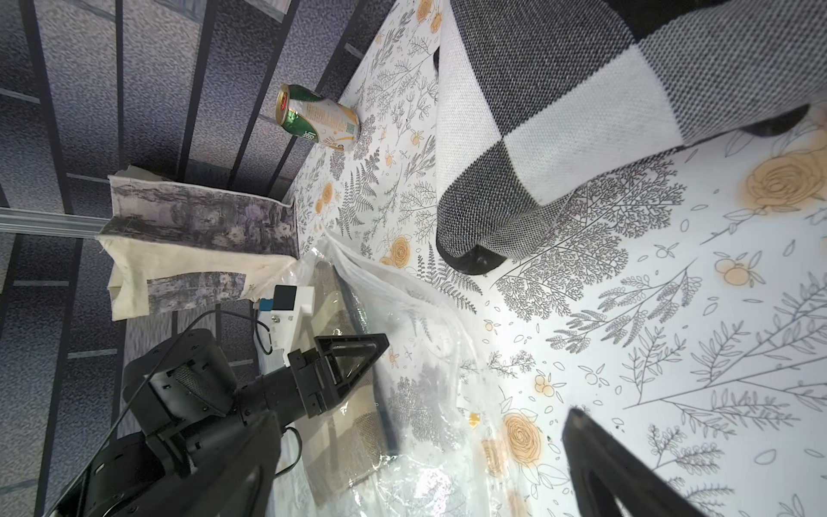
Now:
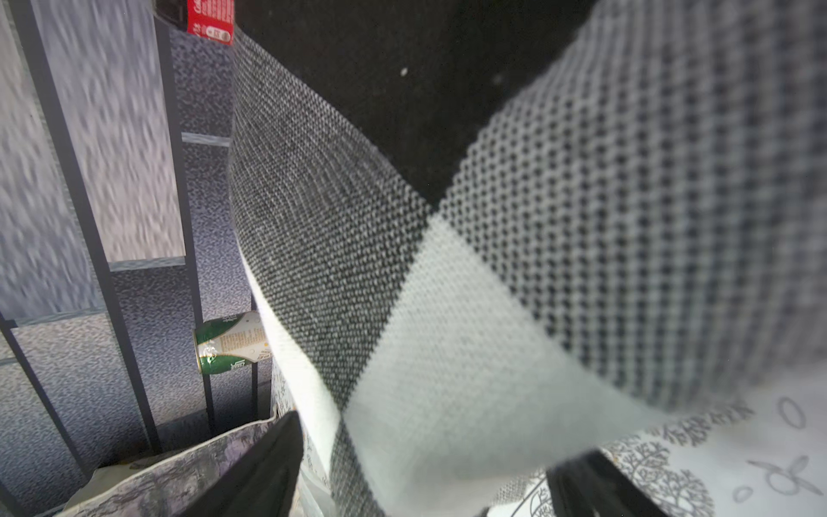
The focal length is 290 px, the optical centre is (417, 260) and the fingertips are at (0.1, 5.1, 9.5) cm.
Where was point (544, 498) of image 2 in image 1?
[534, 264]
